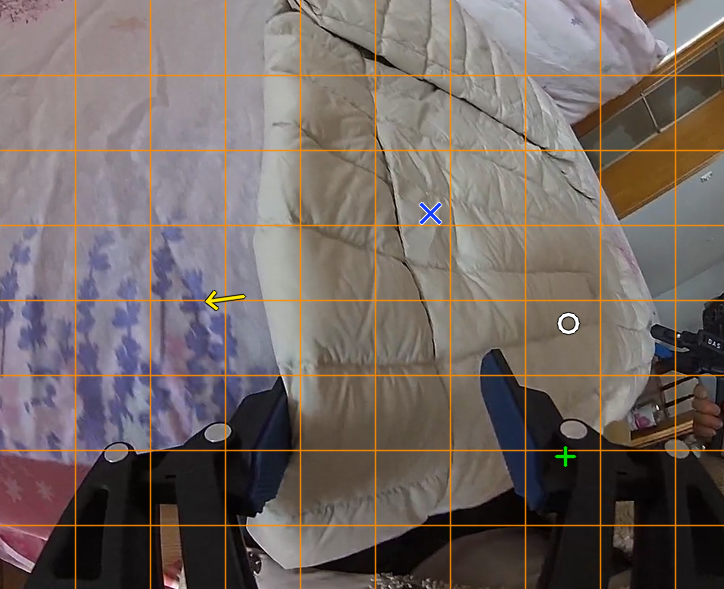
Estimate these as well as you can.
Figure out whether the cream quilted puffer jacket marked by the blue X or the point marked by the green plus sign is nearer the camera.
The closer one is the point marked by the green plus sign.
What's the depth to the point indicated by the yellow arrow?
Depth: 4.5 inches.
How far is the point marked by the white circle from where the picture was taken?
I'd estimate 7.3 inches.
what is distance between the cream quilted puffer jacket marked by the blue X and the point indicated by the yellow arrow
3.9 inches
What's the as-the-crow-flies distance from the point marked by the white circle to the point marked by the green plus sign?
Estimated: 5.5 inches.
